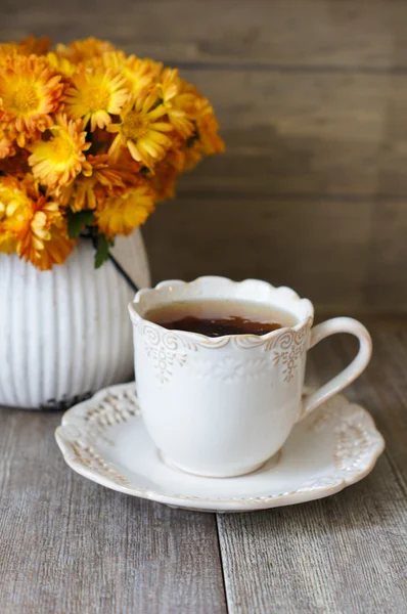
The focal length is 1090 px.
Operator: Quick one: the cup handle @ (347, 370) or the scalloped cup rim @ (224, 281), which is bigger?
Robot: the scalloped cup rim
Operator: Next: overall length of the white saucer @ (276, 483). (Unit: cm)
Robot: ~15.3 centimeters
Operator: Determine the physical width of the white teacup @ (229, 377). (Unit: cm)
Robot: ~11.0 centimeters
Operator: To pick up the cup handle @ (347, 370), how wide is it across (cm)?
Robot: ~2.9 centimeters
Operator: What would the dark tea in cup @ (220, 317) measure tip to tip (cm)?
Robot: ~7.4 centimeters
